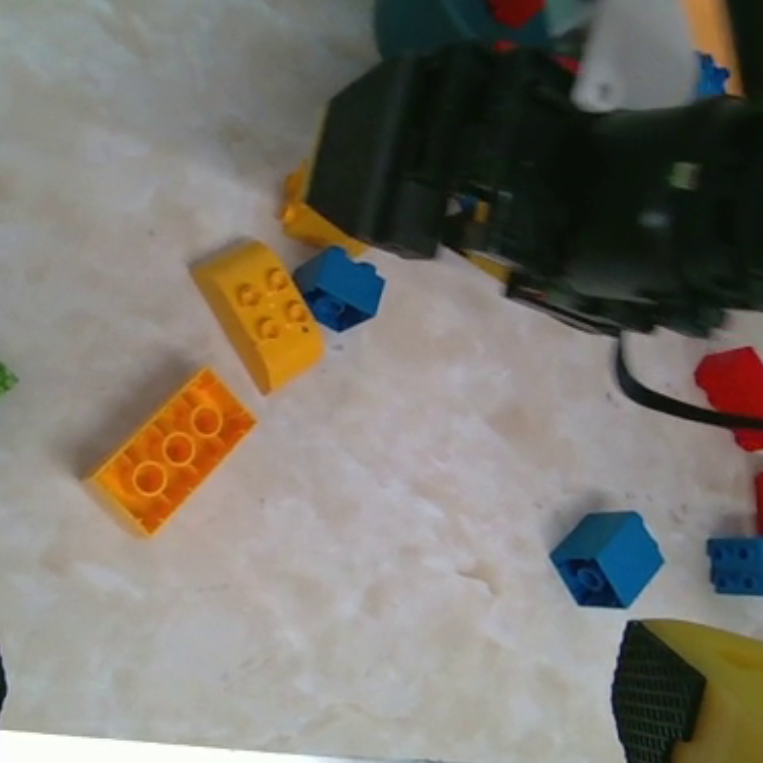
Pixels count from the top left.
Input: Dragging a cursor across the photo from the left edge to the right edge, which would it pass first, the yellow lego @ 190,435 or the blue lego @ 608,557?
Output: The yellow lego.
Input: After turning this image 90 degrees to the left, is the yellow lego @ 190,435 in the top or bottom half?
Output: Bottom.
